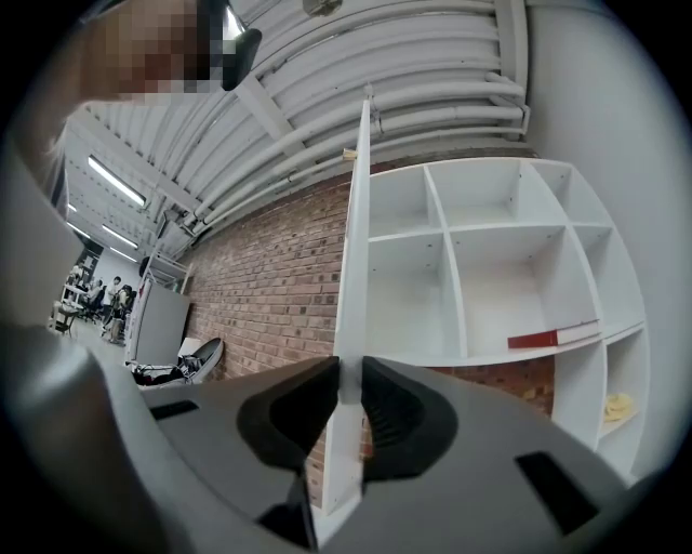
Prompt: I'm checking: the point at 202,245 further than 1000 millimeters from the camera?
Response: yes

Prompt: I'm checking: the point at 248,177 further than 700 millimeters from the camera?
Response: yes

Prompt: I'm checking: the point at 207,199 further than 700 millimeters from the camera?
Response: yes

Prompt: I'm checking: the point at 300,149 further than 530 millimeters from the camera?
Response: yes

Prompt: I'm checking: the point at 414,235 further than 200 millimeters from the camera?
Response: yes

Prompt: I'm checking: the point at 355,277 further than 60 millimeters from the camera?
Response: yes

